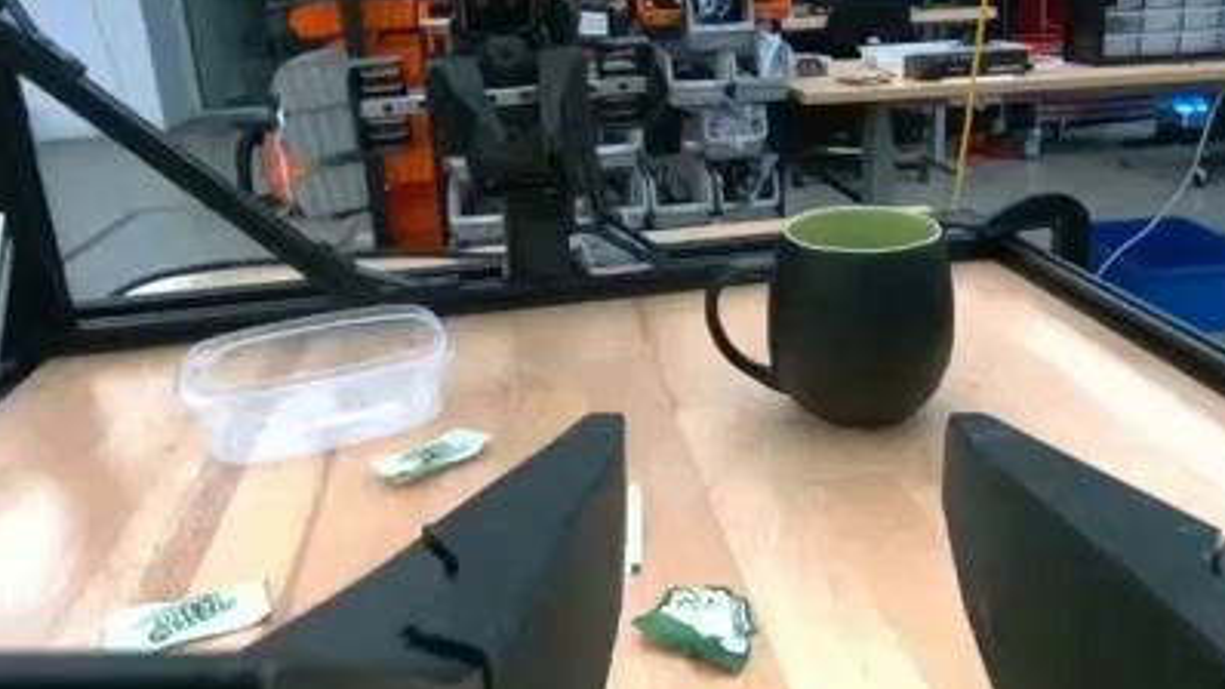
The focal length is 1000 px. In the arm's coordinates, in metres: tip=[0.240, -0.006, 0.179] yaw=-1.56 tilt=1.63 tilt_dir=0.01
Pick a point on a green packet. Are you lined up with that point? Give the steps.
Green packet: pixel (697, 625)
Where the gripper would land if lowered vertically: below the picture
Error right in the picture ~ -0.019 m
Error up in the picture ~ 0.224 m
Picture right, in the arm's axes = (cos(yaw), sin(yaw)) = (cos(-1.56), sin(-1.56)) = (0.011, -1.000)
Picture up, in the arm's axes = (-sin(yaw), cos(yaw)) = (1.000, 0.011)
Move = error right * picture right + error up * picture up = -0.019 * (0.011, -1.000) + 0.224 * (1.000, 0.011) = (0.224, 0.021) m
Target = tip + move = (0.240, -0.006) + (0.224, 0.021) = (0.464, 0.015) m
Distance to move = sqrt(0.224**2 + 0.021**2) = 0.225 m
Lined up (within 0.02 m)? 0.225 >= 0.02, so no
